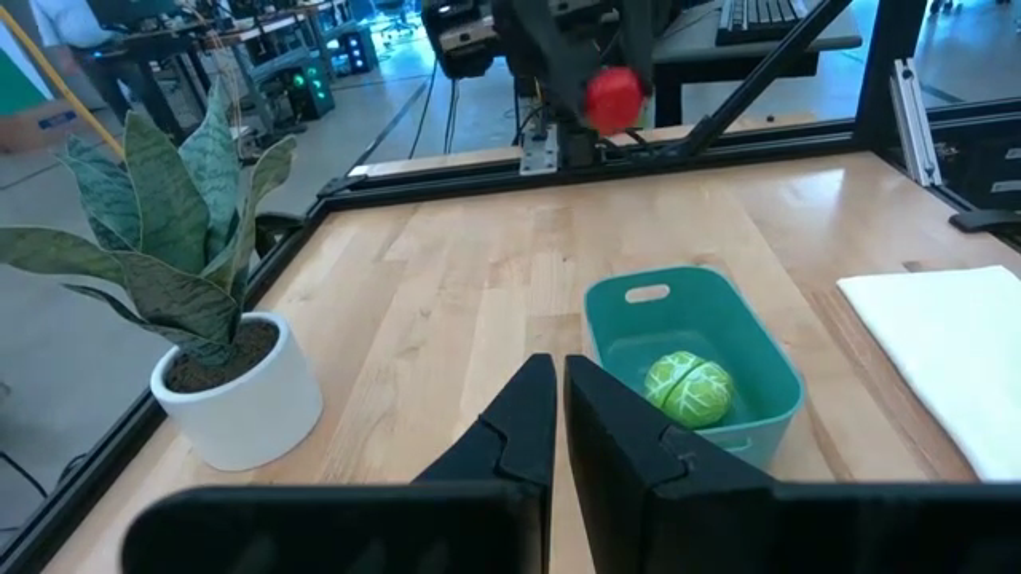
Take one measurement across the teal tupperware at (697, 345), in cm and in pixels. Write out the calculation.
Actual span: about 16.0 cm
Edge pixels: (600, 280), (795, 410)
Span in the image = sqrt((795 - 600)^2 + (410 - 280)^2) = 234 px
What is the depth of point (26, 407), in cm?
180.4
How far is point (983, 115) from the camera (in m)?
0.630
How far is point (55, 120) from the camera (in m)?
5.217
